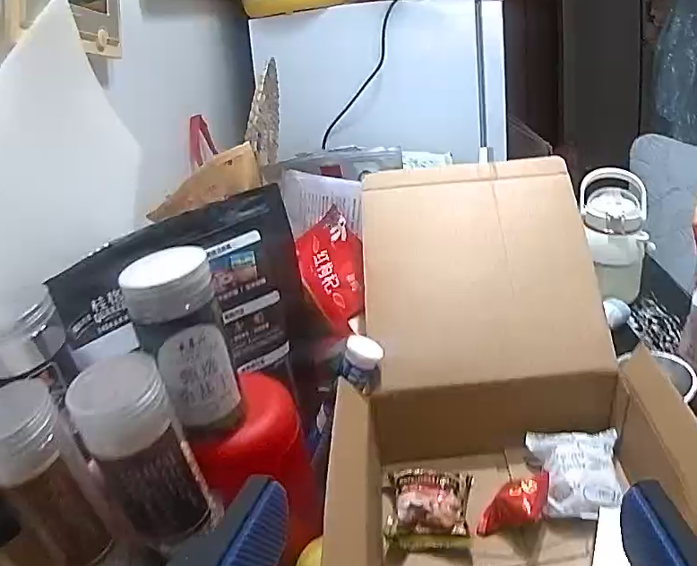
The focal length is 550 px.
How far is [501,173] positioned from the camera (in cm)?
58.2

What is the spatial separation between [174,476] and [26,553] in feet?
0.418

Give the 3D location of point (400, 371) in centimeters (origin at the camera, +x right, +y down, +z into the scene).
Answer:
(4.7, 7.9, 48.9)

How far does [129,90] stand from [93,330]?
42.7 cm

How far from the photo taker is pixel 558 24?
345.9 centimetres

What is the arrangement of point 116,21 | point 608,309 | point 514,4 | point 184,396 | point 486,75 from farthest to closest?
point 514,4
point 486,75
point 608,309
point 116,21
point 184,396

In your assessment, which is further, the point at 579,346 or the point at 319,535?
the point at 579,346

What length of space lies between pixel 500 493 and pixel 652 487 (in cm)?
35.3

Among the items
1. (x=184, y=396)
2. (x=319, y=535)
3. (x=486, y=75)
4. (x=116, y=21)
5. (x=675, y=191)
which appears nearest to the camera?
(x=184, y=396)

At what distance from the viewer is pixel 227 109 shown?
1.136 meters

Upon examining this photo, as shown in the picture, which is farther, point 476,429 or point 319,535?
point 476,429

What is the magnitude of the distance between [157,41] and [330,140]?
449 mm

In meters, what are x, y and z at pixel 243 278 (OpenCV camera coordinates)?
(-0.088, -0.004, 0.455)

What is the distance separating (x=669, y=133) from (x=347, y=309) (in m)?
2.007

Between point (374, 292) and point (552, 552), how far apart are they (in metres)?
0.289

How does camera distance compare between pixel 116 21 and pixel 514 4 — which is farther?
pixel 514 4

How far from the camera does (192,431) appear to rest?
1.134 feet

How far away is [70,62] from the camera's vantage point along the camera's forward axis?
47.8 centimetres

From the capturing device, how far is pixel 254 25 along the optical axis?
1.026 metres

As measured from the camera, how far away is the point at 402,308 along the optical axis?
0.519 m

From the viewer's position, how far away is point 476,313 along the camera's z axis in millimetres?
505

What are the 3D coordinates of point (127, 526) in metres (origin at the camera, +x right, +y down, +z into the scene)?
(-0.143, 0.144, 0.299)

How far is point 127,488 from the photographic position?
283 mm
